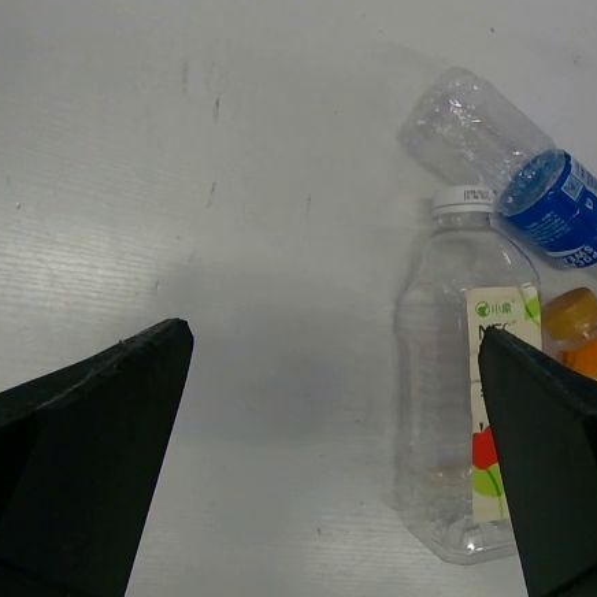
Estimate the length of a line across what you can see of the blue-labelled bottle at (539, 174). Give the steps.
Physical size ~ 5.9 cm
Edge pixels: (503, 216), (561, 150)
Apparent size = sqrt((561 - 503)**2 + (216 - 150)**2) = 88 px
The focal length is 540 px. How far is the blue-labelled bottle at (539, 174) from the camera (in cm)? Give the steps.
Depth = focal length * physical size / apparent size = 540 * 5.9 / 88 = 36.2 cm
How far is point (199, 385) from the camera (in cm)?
33.6
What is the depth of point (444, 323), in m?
0.34
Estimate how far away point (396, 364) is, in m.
0.38
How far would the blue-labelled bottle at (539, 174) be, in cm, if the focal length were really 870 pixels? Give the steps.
Depth = focal length * physical size / apparent size = 870 * 5.9 / 88 = 58.3 cm
